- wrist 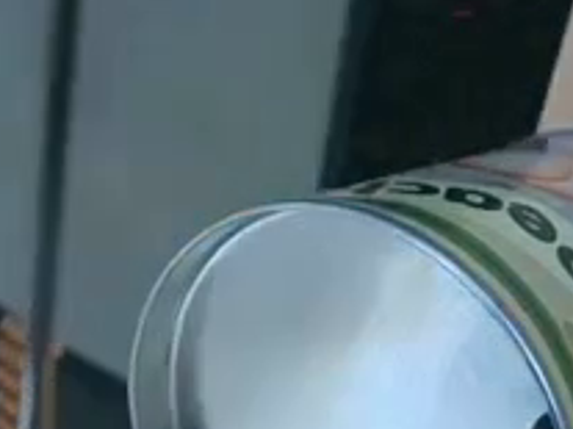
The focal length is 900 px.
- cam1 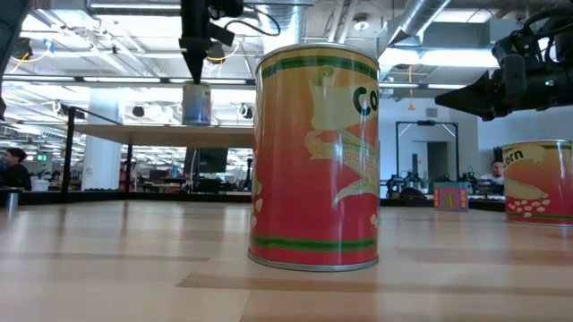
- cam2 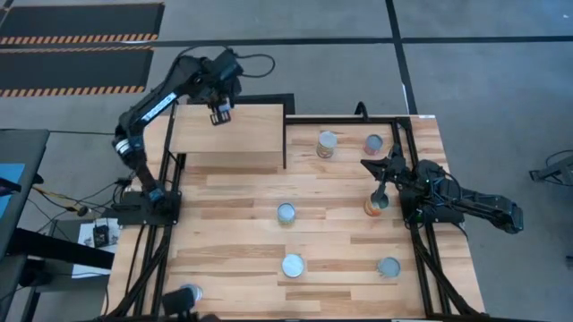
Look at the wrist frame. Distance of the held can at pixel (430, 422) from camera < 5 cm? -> no
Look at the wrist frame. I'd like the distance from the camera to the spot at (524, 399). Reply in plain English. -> Approximately 11.3 cm.
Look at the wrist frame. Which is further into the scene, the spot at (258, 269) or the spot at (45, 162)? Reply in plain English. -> The spot at (45, 162) is further.
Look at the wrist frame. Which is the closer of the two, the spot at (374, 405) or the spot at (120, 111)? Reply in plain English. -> Pretty sure it's the spot at (374, 405).
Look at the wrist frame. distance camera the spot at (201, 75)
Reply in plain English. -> Approximately 161.3 cm.
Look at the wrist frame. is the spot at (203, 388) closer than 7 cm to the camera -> no
